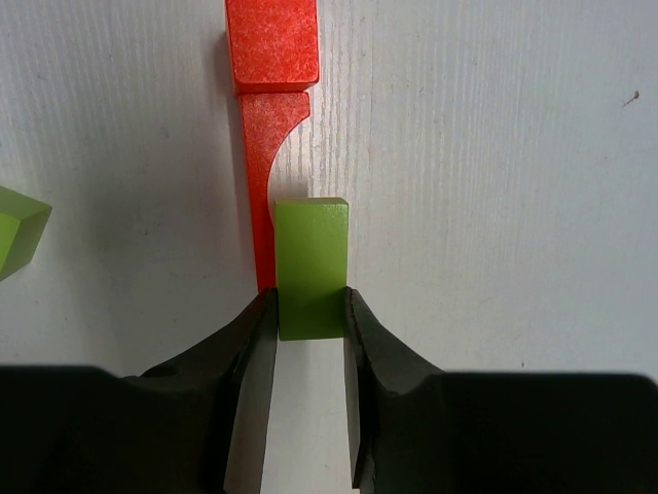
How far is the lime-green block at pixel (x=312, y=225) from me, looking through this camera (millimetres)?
136
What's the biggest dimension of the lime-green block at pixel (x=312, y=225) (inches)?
2.0
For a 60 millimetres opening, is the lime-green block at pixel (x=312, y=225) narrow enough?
yes
